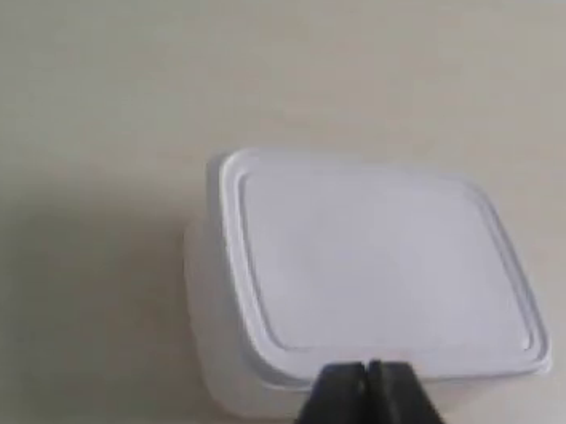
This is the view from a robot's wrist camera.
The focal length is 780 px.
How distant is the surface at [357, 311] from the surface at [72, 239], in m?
0.148 m

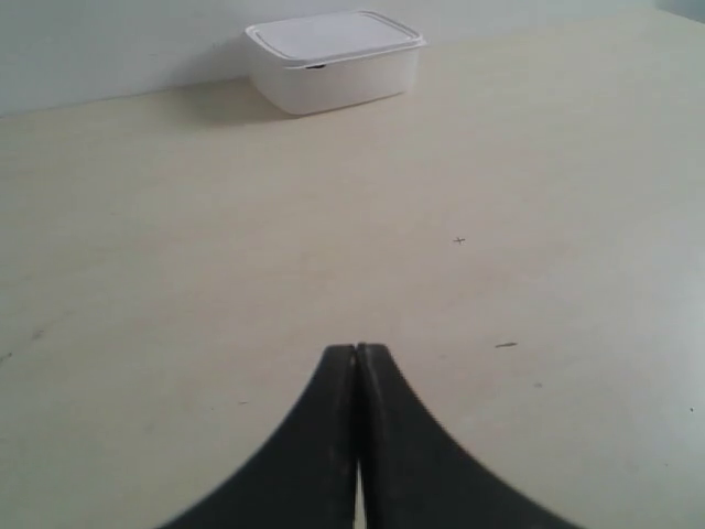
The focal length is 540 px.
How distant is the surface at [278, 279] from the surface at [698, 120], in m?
0.515 m

